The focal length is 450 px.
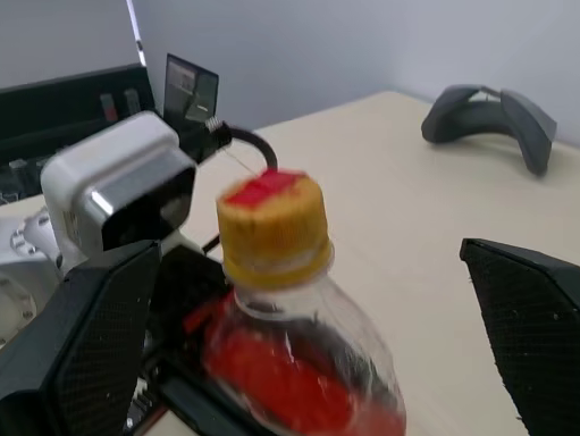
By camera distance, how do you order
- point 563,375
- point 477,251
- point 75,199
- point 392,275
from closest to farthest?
point 563,375 → point 477,251 → point 75,199 → point 392,275

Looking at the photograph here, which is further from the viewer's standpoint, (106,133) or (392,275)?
(392,275)

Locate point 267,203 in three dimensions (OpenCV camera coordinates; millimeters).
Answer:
(-6, -4, 118)

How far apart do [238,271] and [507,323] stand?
0.233ft

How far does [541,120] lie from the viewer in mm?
514

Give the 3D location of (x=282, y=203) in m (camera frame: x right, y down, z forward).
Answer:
(-0.002, -0.004, 0.116)

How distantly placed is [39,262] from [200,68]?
2.352 ft

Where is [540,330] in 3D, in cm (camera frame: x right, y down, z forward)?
(4.2, 1.9, 7.7)

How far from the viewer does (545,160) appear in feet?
1.692

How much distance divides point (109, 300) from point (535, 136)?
0.546 m

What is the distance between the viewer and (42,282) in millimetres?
221

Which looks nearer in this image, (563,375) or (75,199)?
(563,375)

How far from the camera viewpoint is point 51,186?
140 mm

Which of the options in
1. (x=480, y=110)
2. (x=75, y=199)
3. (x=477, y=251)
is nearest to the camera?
(x=477, y=251)

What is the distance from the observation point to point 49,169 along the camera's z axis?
141 millimetres

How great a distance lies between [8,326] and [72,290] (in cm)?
19.8

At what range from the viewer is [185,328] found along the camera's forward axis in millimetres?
165

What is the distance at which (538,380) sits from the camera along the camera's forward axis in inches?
3.08

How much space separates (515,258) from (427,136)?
0.562m

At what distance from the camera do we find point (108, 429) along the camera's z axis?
7.1cm

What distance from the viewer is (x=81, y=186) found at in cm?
13.7

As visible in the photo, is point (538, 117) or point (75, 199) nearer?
point (75, 199)
